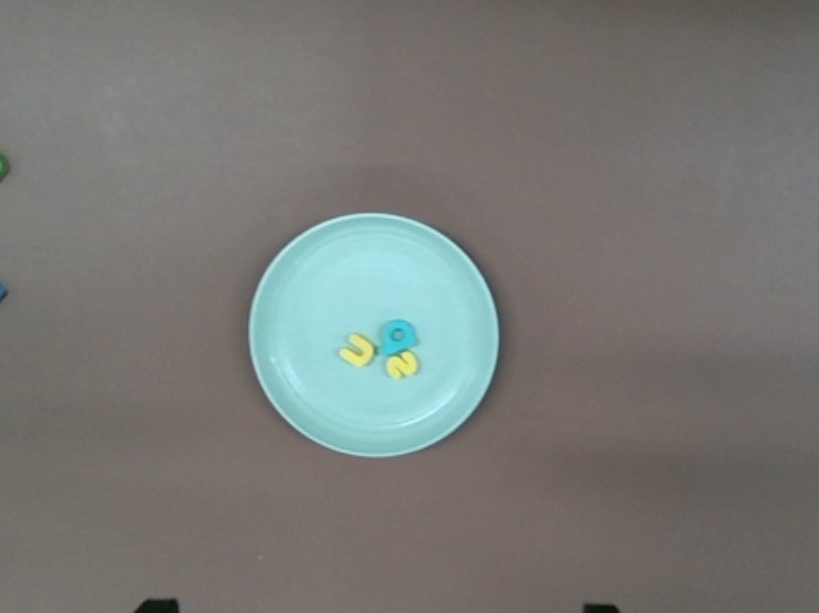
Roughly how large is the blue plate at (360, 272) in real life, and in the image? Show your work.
Real size: about 19.9 cm
Opposite edges: (249, 334), (497, 334)
Apparent size = 497 - 249 = 248 px
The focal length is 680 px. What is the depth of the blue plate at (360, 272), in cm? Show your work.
Distance = focal length * real size / apparent size = 680 * 19.9 / 248 = 54.6 cm
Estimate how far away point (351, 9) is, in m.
0.512
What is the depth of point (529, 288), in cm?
55.8
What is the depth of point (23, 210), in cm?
55.2
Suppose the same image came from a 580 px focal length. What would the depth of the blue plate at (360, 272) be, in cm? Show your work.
Distance = focal length * real size / apparent size = 580 * 19.9 / 248 = 46.5 cm
